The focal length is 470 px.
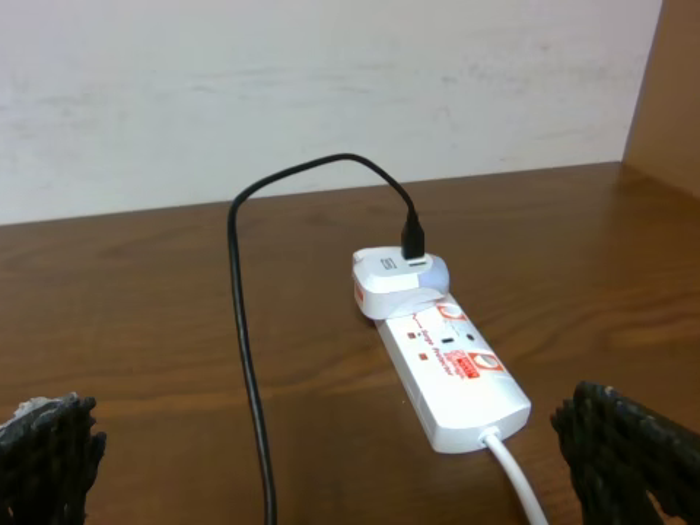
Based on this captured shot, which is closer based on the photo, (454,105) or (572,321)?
(572,321)

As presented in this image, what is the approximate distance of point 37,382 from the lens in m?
0.332

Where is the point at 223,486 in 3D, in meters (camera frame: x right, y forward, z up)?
(-0.073, 0.266, -0.128)

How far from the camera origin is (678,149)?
623 millimetres

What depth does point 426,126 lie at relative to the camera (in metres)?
0.628

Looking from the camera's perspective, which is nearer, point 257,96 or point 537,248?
point 537,248

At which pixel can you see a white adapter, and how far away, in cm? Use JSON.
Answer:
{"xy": [391, 277], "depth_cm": 34.8}

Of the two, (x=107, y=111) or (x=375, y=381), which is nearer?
(x=375, y=381)

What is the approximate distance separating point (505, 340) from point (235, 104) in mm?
400

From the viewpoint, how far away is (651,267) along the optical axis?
0.472 m

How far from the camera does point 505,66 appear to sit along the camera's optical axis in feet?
2.011

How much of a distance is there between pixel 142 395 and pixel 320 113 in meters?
0.398

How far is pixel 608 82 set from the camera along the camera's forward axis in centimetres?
65.9

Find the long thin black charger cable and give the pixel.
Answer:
[244,336]

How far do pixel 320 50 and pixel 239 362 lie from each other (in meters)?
0.381

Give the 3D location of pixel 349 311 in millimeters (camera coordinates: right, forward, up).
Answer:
(-2, 408, -42)

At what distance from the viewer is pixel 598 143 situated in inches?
27.72

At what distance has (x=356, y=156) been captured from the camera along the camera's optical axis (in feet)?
2.033

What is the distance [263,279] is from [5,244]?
32.2 centimetres
